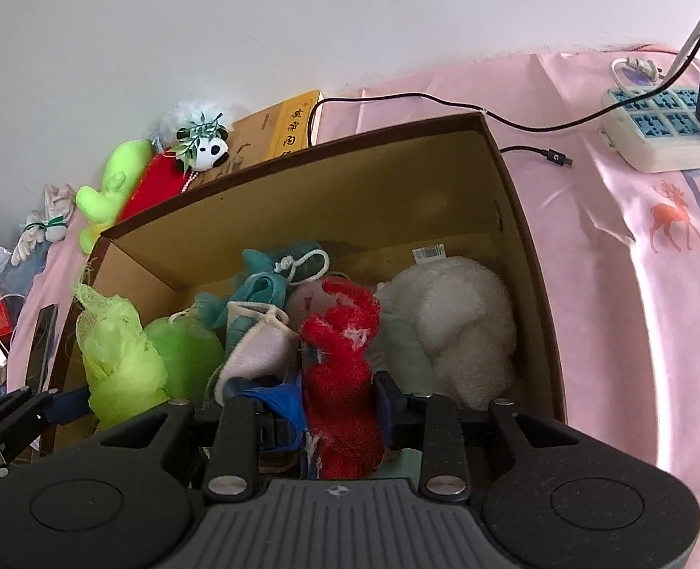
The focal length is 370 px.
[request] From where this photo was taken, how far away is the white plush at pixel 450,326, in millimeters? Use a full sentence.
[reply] From the viewpoint of this photo, the white plush at pixel 450,326 is 185 mm away.
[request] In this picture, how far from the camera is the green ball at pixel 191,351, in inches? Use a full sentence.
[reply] The green ball at pixel 191,351 sits 8.1 in from the camera.
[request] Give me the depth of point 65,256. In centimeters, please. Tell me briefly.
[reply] The distance between the lens and point 65,256 is 51.9 cm.
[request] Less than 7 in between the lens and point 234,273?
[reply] No.
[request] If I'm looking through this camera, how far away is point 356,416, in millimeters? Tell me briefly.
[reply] Point 356,416 sits 121 mm from the camera.
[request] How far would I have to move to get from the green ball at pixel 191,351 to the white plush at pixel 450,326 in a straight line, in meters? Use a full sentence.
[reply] In the real scene, the green ball at pixel 191,351 and the white plush at pixel 450,326 are separated by 0.149 m, point to point.
